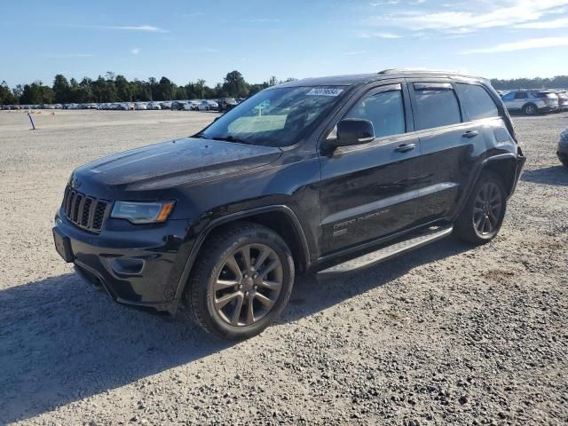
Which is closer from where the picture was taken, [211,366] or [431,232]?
[211,366]

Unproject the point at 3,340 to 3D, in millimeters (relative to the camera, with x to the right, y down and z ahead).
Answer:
(-2086, 946, 3514)

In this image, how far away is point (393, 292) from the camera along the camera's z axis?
167 inches

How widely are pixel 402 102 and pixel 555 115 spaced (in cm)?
2835

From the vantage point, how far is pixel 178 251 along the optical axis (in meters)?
3.04

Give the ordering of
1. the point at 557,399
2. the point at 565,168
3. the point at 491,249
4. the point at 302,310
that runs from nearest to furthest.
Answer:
the point at 557,399, the point at 302,310, the point at 491,249, the point at 565,168

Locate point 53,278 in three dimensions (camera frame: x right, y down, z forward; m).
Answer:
(-2.26, 0.64, 4.63)

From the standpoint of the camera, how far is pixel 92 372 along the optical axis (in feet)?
10.3

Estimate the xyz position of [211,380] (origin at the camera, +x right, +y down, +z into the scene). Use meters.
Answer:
(-0.46, 1.07, 3.03)

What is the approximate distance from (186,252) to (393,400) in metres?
1.56

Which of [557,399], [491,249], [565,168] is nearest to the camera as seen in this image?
[557,399]

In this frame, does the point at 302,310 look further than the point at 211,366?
Yes

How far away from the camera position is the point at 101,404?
2820mm

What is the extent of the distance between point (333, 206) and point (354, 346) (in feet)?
3.53

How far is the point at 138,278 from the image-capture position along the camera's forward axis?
3037mm

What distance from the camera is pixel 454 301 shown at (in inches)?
158

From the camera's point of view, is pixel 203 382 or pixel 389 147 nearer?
pixel 203 382

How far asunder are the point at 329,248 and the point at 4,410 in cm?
241

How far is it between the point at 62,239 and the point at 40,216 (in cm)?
383

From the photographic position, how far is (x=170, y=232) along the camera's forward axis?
302 centimetres

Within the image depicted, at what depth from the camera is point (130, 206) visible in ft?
10.1

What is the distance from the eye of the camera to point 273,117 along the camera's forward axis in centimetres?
425

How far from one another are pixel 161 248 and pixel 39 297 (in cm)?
191
